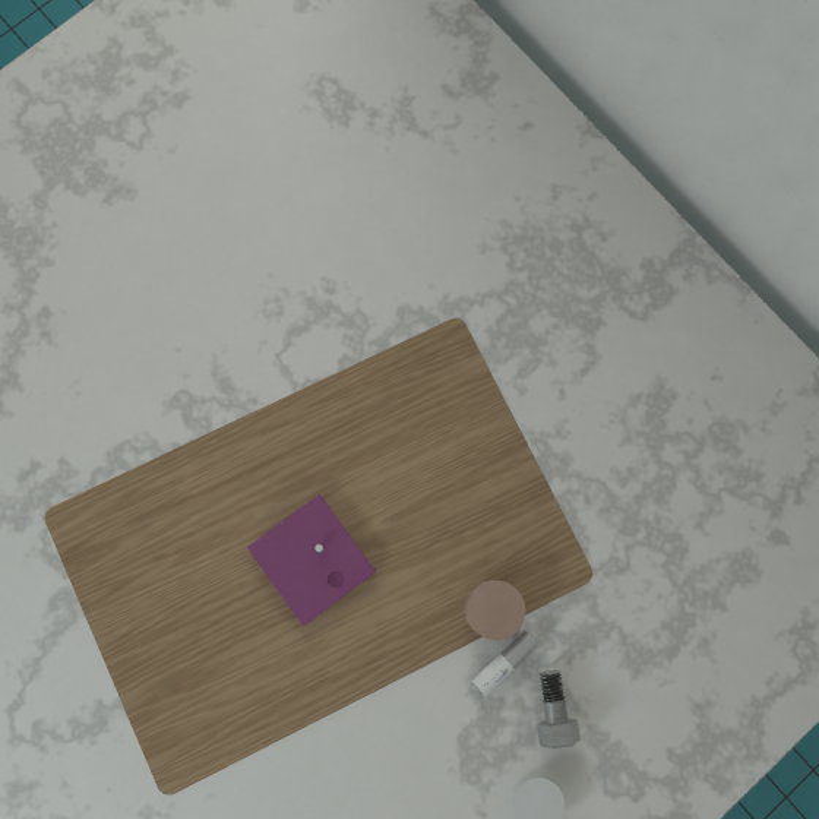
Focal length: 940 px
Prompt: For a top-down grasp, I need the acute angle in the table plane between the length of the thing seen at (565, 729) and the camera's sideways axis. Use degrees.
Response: Approx. 83 deg

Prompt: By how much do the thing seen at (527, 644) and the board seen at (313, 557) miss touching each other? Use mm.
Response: Approx. 127mm

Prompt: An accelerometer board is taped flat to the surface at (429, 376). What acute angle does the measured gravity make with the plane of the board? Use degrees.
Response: Approx. 90 deg

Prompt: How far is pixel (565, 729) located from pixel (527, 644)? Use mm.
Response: Approx. 77mm

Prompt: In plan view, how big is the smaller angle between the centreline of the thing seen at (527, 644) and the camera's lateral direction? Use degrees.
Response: Approx. 42 deg

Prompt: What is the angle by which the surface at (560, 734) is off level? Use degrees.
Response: Approx. 0 deg

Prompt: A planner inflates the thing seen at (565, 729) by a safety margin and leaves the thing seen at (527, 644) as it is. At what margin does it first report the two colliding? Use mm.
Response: Approx. 17mm

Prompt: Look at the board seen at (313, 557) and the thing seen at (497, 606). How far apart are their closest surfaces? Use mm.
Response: Approx. 85mm

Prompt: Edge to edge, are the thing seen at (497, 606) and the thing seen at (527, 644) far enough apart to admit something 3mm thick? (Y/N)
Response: Y

